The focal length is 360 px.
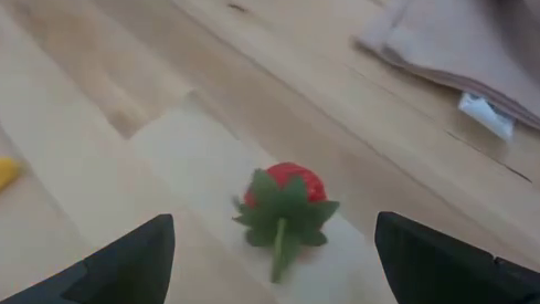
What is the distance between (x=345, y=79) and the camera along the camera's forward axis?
0.189m

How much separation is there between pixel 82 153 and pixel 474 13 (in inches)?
8.11

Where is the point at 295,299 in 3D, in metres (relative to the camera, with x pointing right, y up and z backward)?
(0.009, -0.056, -0.137)

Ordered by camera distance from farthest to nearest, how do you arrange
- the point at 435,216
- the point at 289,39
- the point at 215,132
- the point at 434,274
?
the point at 289,39, the point at 215,132, the point at 435,216, the point at 434,274

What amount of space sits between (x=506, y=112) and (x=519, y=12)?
0.160 ft

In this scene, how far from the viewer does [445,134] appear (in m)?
0.171

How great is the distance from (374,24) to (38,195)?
0.195 metres

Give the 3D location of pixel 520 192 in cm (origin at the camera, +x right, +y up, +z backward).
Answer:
(10.3, -1.7, -15.6)

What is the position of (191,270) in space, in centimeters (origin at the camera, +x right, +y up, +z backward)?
(-3.2, -4.8, -14.3)

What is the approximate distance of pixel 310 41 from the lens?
20.4 centimetres

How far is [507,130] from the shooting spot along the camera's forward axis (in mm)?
161

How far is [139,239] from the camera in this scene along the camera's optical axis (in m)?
0.083

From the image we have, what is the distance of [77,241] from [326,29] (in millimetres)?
168

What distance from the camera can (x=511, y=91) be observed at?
0.166m

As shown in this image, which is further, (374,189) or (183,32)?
(183,32)

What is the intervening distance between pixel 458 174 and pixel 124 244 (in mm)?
141

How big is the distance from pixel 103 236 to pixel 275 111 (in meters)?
0.099

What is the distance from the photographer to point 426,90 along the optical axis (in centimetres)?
18.4

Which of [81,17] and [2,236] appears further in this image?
[81,17]

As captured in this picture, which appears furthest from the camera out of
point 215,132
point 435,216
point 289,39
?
point 289,39

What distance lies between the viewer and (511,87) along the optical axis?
167 millimetres

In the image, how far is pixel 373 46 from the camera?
194mm
